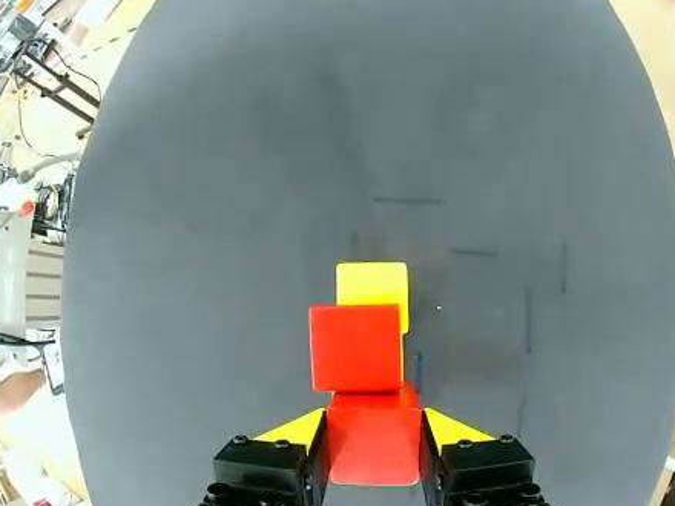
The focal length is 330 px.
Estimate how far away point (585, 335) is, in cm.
22.6
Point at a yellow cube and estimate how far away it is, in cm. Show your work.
Pixel: (361, 282)
Edges: (336, 298), (407, 298)
Size in the image = 407 - 336 = 71 px
True size: about 3.0 cm
Distance from the camera = focal length * true size / size in the image = 330 * 3.0 / 71 = 13.9 cm
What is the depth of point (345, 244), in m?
0.224
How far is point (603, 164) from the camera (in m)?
0.228
